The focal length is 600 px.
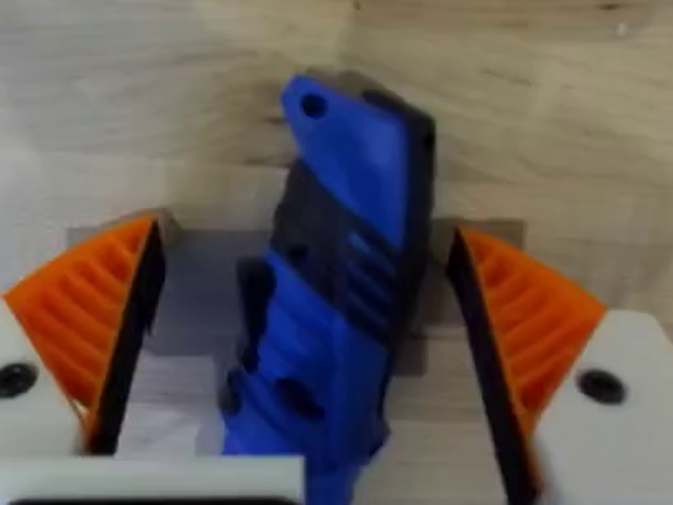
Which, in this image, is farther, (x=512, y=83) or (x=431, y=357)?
(x=431, y=357)

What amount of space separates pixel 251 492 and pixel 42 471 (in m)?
0.043

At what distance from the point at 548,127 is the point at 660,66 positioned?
40 mm

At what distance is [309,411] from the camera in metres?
0.194

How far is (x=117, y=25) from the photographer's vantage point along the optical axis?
18.2 centimetres

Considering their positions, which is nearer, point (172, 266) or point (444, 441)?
point (172, 266)

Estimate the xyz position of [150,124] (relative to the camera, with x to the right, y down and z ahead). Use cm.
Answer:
(-6.1, -4.2, 19.2)

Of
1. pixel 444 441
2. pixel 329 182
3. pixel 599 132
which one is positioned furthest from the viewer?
pixel 444 441

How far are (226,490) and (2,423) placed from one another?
0.192 feet

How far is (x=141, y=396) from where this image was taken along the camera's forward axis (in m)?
0.220

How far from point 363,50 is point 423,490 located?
0.168 m

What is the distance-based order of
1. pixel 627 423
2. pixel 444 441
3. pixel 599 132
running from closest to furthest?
pixel 627 423 < pixel 599 132 < pixel 444 441

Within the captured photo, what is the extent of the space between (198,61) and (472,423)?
164 mm

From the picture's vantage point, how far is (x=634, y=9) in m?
0.194

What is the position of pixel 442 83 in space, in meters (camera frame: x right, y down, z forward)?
(0.034, -0.055, 0.196)

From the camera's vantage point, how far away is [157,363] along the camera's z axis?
21.7 cm

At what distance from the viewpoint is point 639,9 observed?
194mm

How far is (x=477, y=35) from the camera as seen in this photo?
193mm

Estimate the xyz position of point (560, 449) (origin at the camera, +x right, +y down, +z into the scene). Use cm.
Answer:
(4.9, 4.3, 13.8)

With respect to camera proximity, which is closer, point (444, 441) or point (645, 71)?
point (645, 71)

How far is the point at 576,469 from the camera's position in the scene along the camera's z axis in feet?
0.441

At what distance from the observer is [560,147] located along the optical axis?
206 millimetres

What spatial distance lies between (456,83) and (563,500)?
0.126m
